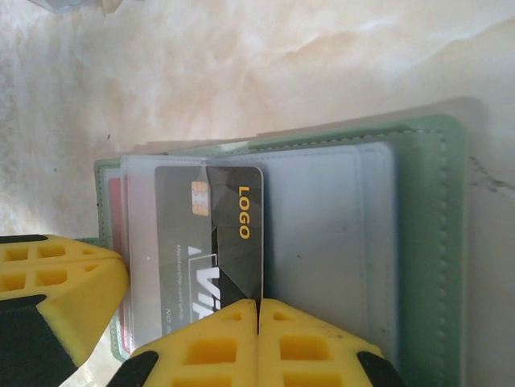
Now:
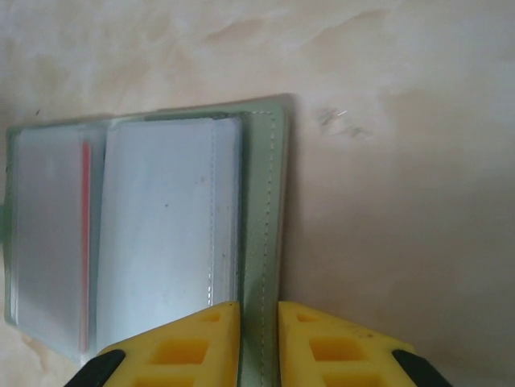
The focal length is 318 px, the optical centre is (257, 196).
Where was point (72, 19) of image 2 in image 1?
[135, 39]
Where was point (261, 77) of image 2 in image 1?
[357, 106]
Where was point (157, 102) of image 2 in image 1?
[229, 131]
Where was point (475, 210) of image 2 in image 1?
out of view
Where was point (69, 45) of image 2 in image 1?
[133, 67]
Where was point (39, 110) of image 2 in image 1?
[109, 135]
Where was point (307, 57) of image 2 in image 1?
[421, 81]
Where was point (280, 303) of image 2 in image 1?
on the gripper
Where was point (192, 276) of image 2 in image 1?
hidden
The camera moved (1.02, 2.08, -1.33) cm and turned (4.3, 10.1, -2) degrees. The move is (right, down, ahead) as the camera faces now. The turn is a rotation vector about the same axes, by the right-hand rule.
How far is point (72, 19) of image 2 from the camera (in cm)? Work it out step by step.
Same point in image 1: (135, 39)
Lens distortion: small
With the camera's turn undone = (135, 39) rotated by (-4.3, -10.1, 2) degrees = (77, 50)
Disparity in y = 50 − 19 = 31 px
Pixels from centre = 50 − 196 = -146 px
Depth = (focal length × move down − pixels from centre × move ahead) ÷ disparity = (318 × 2.08 − (-146) × (-1.33)) ÷ 31 = (661.44 − 194.18) ÷ 31 = 467.26 ÷ 31 = 15.1 cm
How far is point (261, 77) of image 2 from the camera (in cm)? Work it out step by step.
Same point in image 1: (357, 106)
Lens distortion: small
With the camera's turn undone = (357, 106) rotated by (-4.3, -10.1, 2) degrees = (299, 137)
Disparity in y = 137 − 77 = 60 px
Pixels from centre = 137 − 196 = -59 px
Depth = (focal length × move down − pixels from centre × move ahead) ÷ disparity = (318 × 2.08 − (-59) × (-1.33)) ÷ 60 = (661.44 − 78.47) ÷ 60 = 582.97 ÷ 60 = 9.7 cm
